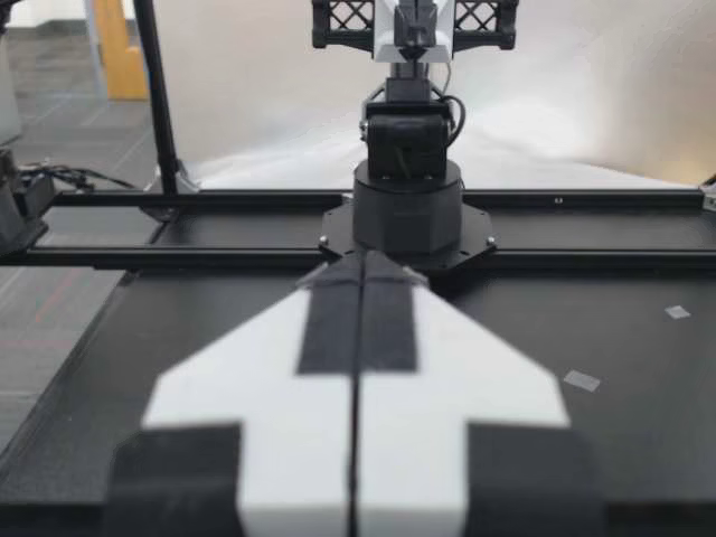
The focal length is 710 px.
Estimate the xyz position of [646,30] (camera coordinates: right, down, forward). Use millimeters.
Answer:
(375, -319, 915)

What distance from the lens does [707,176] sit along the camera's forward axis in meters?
0.989

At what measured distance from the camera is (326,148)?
3.252 ft

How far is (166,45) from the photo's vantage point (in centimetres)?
92.6

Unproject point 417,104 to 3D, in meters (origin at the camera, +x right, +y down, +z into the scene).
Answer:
(0.063, -0.174, 0.714)

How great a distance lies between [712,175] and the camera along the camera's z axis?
3.233 feet

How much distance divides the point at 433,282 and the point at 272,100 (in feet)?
1.193

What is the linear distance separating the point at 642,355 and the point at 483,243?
0.208 m

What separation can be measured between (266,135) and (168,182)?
14.9 centimetres

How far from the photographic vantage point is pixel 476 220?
83.0 centimetres

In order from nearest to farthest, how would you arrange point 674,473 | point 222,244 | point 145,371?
1. point 674,473
2. point 145,371
3. point 222,244

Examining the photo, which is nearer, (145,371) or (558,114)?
(145,371)

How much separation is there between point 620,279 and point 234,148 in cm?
53.7

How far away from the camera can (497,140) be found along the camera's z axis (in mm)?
1005

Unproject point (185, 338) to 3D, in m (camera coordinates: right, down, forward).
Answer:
(-0.167, 0.059, 0.702)

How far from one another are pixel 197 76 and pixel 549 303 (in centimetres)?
54.6

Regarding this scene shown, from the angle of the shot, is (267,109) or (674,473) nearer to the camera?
(674,473)

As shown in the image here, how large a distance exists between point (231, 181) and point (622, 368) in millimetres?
596

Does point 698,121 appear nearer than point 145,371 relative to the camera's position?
No

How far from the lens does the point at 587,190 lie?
3.096 feet

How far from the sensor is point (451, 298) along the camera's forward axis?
747 mm

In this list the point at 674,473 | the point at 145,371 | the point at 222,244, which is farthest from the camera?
the point at 222,244

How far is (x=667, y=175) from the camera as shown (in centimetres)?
99.8
